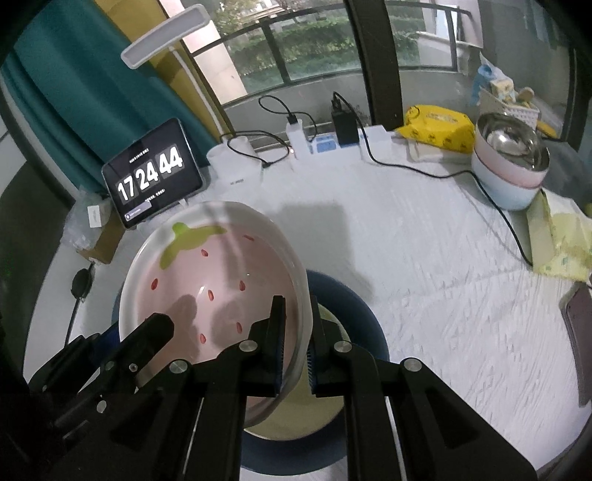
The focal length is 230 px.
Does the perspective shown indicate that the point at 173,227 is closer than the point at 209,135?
Yes

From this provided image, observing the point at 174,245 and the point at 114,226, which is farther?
the point at 114,226

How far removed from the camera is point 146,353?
0.298ft

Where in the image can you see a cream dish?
(296,418)

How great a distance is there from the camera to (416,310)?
8.01 inches

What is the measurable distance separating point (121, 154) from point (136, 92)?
15.3 centimetres

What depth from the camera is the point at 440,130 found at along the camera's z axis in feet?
0.899

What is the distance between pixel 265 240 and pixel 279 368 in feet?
0.207

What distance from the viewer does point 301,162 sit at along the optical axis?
38.4 centimetres

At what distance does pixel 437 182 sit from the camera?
0.286m

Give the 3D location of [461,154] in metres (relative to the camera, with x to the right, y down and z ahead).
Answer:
(0.275, -0.143, 0.277)

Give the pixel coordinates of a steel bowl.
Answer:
(511, 159)

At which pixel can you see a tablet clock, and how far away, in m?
(152, 174), 0.419 m

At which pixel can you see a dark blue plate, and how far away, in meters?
[352,307], 0.151 meters

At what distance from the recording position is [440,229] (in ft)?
0.801

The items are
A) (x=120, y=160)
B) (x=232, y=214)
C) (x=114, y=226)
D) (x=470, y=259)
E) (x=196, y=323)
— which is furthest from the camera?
(x=114, y=226)

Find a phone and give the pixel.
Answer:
[581,333]

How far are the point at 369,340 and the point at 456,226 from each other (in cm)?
20.8

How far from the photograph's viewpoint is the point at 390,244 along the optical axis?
0.259 m

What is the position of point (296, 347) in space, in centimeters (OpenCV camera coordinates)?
(0.1, 4.1, 8.0)

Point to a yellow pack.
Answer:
[440,126]

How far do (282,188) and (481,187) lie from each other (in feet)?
1.019

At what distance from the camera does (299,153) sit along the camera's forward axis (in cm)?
36.8
